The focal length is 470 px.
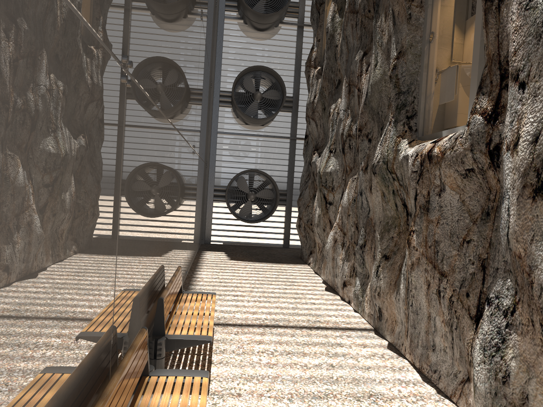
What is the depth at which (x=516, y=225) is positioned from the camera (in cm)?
331

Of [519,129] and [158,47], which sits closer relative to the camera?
[519,129]

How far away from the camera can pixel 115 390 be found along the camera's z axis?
245 cm

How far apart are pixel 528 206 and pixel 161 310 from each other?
3156 mm

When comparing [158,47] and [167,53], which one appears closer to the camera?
[158,47]

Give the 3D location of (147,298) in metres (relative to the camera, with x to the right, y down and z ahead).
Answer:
(-1.13, 0.86, 4.26)

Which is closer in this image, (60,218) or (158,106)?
(60,218)

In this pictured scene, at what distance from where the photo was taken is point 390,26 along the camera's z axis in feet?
22.1

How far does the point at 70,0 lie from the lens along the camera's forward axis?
1830mm

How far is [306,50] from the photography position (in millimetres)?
15365

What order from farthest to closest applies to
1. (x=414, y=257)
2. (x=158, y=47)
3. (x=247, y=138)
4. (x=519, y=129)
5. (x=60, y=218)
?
(x=247, y=138) → (x=414, y=257) → (x=158, y=47) → (x=519, y=129) → (x=60, y=218)

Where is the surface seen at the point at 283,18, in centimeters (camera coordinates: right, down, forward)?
(38, -585, 1485)

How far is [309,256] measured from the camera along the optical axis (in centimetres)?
1225

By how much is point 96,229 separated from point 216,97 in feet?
43.0

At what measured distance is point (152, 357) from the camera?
4.20 meters

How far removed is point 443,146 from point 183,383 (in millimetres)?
3248

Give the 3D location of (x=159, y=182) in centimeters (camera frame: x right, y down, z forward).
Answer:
(-109, -20, 458)

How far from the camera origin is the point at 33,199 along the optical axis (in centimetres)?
160

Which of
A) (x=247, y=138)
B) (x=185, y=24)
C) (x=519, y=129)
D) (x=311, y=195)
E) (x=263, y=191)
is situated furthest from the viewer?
(x=247, y=138)

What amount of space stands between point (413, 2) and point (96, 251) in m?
5.16

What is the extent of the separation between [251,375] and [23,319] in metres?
3.43

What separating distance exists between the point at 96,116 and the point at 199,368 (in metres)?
3.27

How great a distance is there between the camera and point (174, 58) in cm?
518
